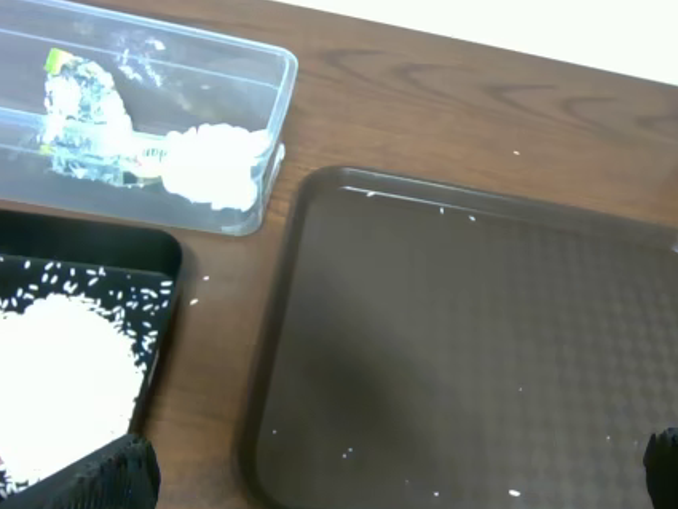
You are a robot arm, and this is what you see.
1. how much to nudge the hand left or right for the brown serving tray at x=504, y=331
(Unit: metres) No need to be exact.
0.08 metres right
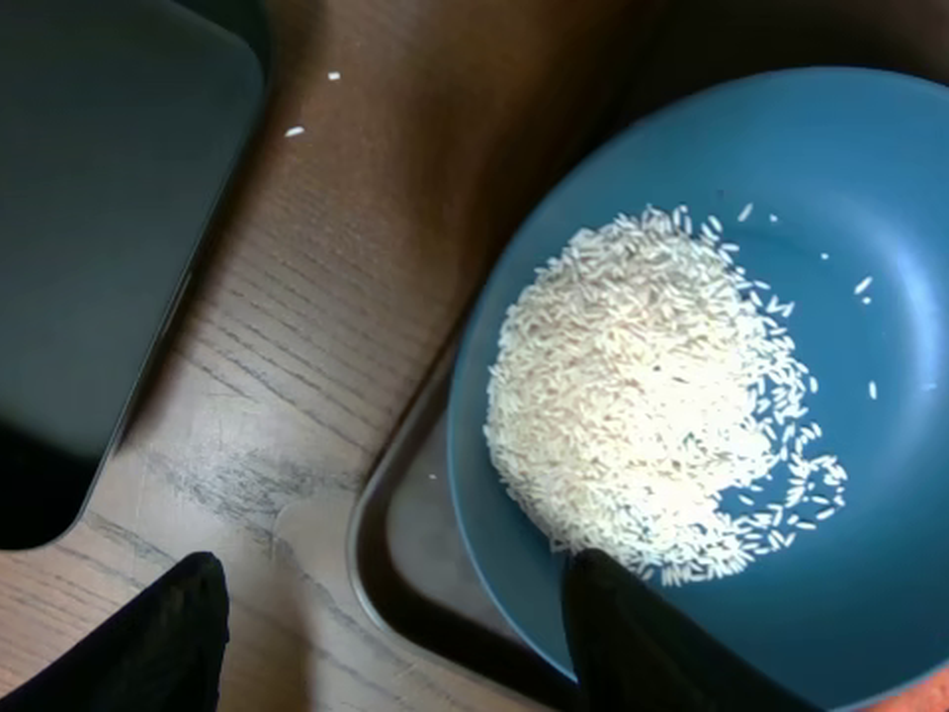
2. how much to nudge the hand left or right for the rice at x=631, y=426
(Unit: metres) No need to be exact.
0.08 metres right
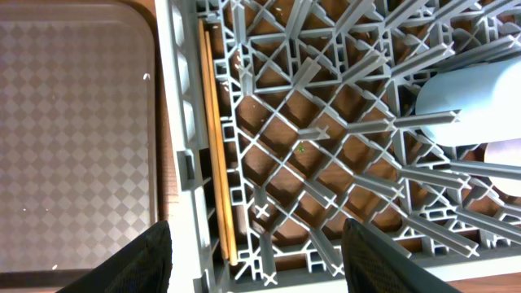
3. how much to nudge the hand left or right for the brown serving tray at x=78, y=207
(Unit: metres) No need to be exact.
0.20 metres left
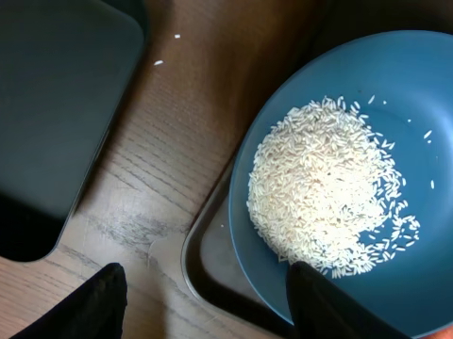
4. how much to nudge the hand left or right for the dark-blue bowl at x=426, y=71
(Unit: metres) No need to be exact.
0.14 metres right
